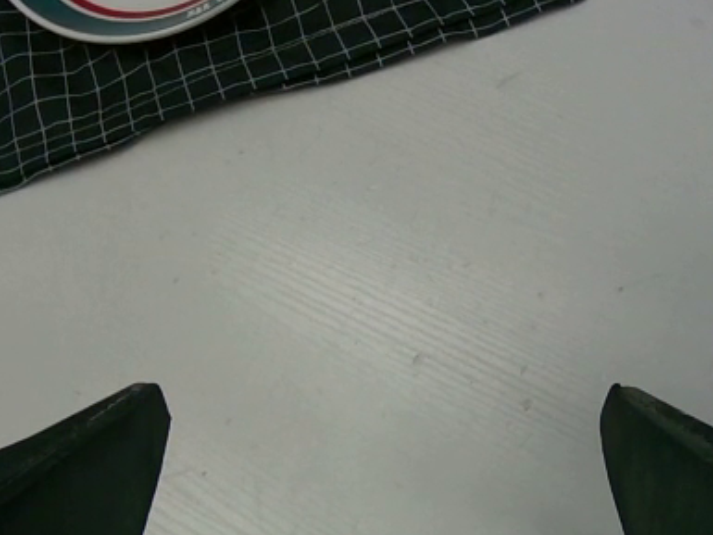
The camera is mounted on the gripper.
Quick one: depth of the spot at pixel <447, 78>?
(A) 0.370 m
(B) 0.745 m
A
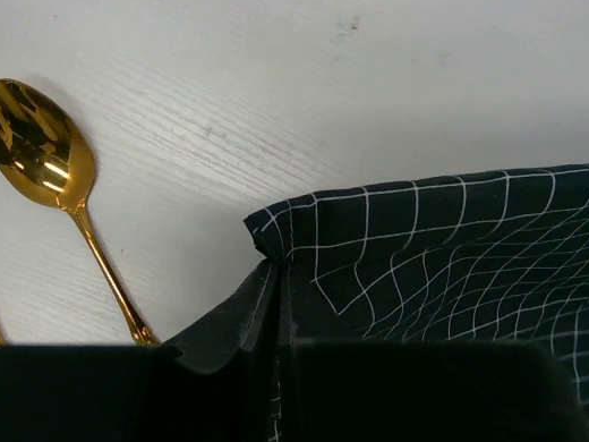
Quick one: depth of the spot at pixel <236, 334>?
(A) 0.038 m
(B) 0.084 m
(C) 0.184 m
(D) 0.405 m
B
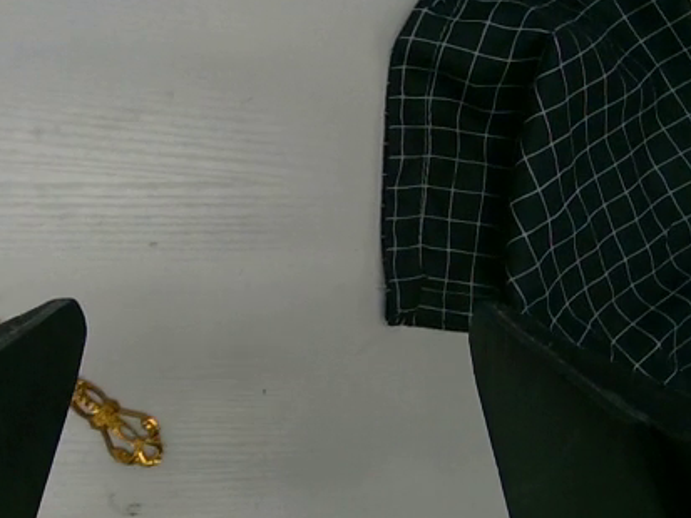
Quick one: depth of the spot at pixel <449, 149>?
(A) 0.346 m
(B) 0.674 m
A
